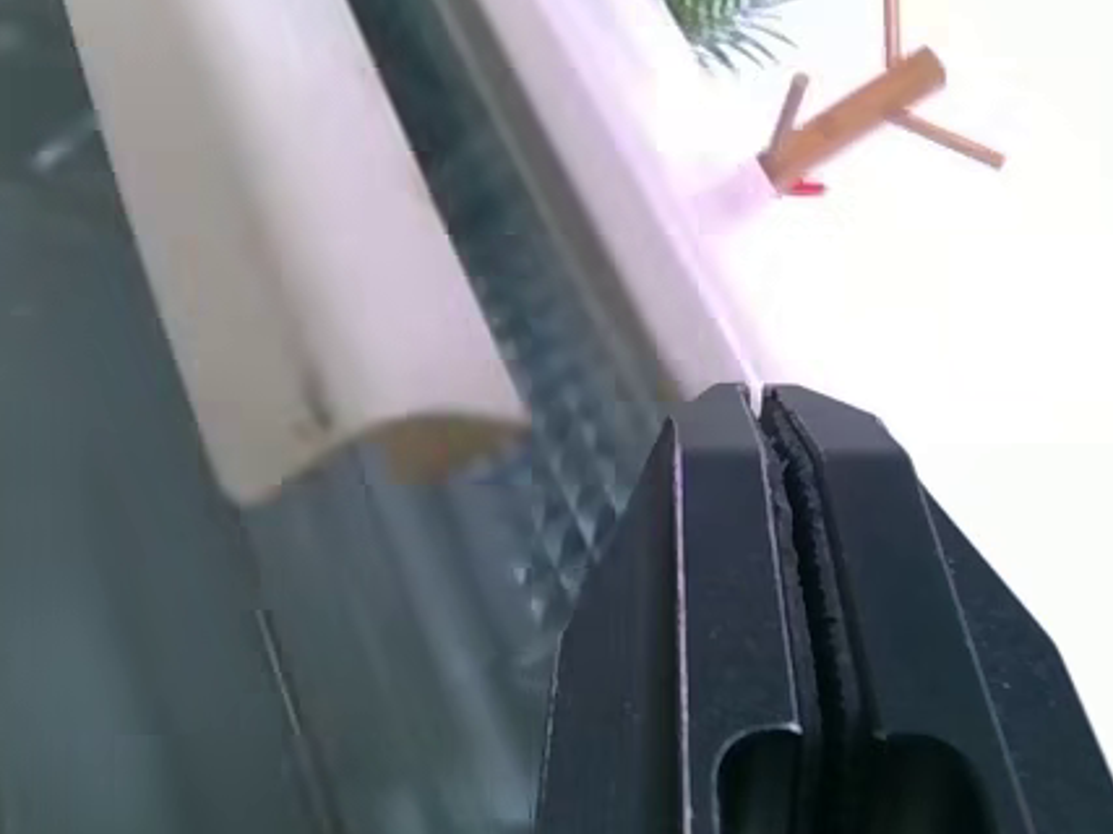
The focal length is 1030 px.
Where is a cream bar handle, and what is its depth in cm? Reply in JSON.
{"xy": [228, 155], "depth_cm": 10.5}
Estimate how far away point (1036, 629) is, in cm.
6.6
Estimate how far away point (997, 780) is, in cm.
5.5
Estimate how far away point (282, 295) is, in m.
0.099
